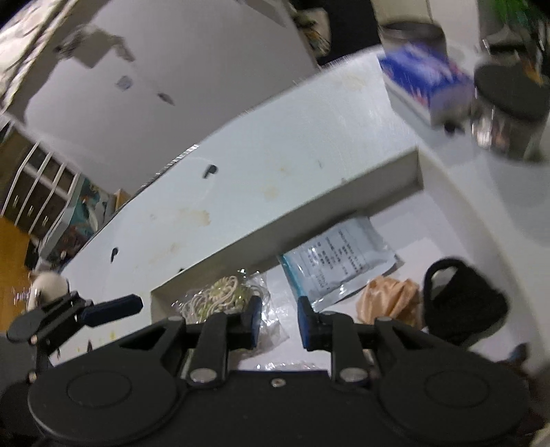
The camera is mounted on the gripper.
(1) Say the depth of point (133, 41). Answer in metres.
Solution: 0.592 m
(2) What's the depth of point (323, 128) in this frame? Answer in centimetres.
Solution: 31.9 cm
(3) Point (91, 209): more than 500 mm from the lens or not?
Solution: yep
